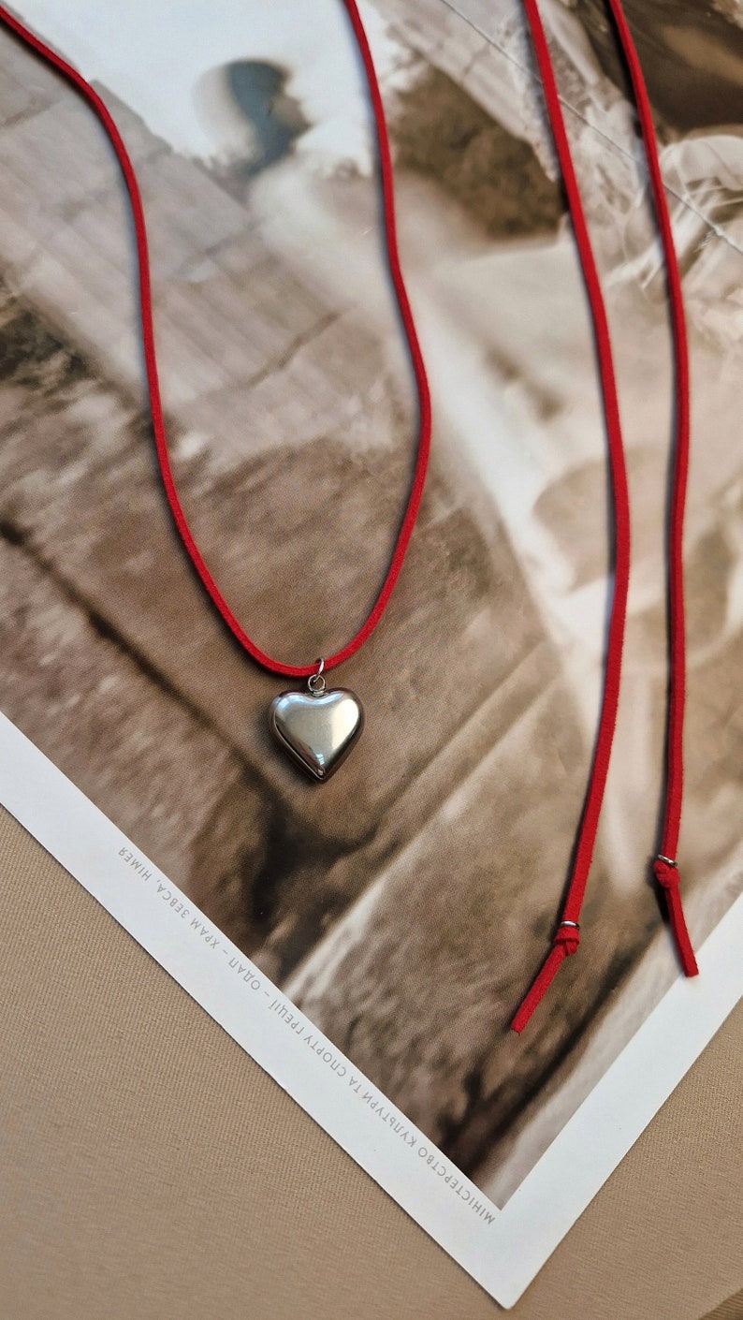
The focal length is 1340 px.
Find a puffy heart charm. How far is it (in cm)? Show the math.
Pixel: (317, 726)
Opposite edges: (302, 692), (335, 769)
Apparent size = sqrt((335 - 302)**2 + (769 - 692)**2) = 84 px
Real size ~ 1.7 cm
Depth = focal length * real size / apparent size = 1340 * 1.7 / 84 = 27.1 cm
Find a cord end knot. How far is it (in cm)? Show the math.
Pixel: (676, 911)
Opposite edges: (662, 853), (692, 975)
Apparent size = sqrt((692 - 662)**2 + (975 - 853)**2) = 126 px
Real size ~ 2.6 cm
Depth = focal length * real size / apparent size = 1340 * 2.6 / 126 = 27.7 cm
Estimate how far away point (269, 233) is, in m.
0.309
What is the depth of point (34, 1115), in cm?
25.3
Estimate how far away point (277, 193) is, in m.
0.312
